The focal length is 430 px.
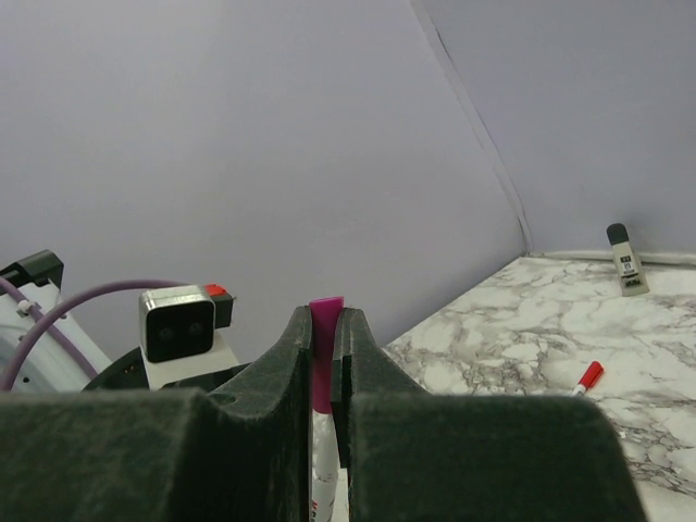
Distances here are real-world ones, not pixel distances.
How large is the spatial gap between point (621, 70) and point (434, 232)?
0.408 meters

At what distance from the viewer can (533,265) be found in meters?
0.843

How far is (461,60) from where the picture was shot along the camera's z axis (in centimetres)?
84.3

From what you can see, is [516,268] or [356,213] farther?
[516,268]

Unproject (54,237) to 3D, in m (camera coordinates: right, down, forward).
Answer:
(-0.457, -0.039, 0.656)

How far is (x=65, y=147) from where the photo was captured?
0.650 m

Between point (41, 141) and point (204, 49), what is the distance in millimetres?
290

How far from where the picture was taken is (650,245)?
2.228ft

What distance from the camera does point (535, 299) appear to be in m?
0.716

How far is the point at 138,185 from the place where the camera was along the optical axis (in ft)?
2.254

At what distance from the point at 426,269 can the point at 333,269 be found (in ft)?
0.651

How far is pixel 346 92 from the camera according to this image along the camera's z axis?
794 millimetres

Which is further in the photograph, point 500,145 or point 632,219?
point 500,145

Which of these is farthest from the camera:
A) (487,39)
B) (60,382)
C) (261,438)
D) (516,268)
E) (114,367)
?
(516,268)

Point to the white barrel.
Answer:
(323,479)

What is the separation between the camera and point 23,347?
1.128 ft

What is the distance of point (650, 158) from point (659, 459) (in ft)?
1.431

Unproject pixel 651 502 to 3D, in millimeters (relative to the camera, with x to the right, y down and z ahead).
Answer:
(241, 191, 338)
